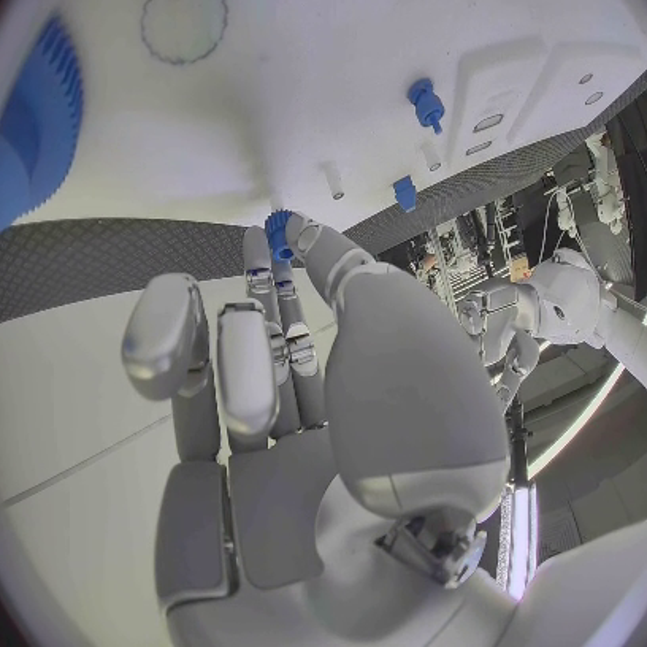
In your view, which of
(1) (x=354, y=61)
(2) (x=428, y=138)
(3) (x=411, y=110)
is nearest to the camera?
(1) (x=354, y=61)

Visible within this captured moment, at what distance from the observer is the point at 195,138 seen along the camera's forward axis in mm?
66

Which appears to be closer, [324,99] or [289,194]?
[324,99]

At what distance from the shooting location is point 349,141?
107 mm

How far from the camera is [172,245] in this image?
0.141 metres

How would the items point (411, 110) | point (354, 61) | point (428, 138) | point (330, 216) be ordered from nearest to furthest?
point (354, 61) < point (411, 110) < point (428, 138) < point (330, 216)

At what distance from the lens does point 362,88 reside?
0.070 meters

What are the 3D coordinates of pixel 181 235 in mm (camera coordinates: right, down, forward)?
(-108, -50, 136)

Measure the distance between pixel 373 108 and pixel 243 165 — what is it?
0.234ft

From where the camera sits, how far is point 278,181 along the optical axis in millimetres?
122

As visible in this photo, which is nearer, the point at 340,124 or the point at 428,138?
the point at 340,124

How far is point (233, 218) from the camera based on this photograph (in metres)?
0.142

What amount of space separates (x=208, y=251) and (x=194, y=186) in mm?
100

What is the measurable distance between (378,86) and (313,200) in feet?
0.333

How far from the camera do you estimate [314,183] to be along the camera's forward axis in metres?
0.140

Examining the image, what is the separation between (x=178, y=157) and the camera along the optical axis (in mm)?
70

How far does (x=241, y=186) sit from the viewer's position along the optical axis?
0.111m

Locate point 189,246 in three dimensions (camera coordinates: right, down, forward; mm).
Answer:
(-114, -50, 157)

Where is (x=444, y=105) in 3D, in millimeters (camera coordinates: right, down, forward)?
(70, -102, 86)

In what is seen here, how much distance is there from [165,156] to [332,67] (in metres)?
0.074

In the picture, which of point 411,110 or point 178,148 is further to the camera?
point 411,110

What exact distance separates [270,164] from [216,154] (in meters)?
0.032

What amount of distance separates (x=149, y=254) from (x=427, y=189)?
0.309 m
